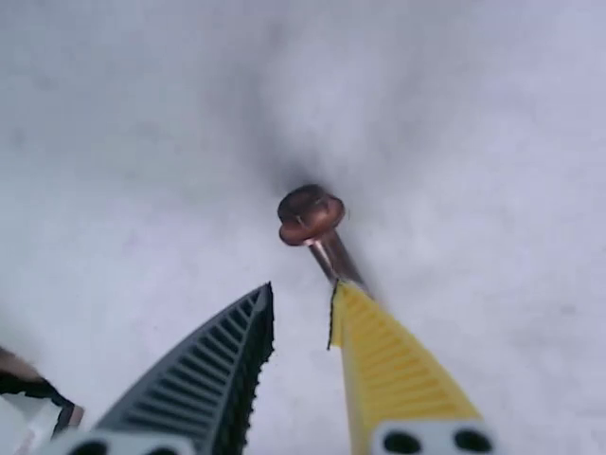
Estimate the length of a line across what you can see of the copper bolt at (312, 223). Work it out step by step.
Real span: about 3.0 cm
Endpoints: (302, 187), (327, 276)
Apparent span = sqrt((327 - 302)^2 + (276 - 187)^2) = 92 px
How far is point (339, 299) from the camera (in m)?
0.118
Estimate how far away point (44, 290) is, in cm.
17.6
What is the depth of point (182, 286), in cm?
16.3
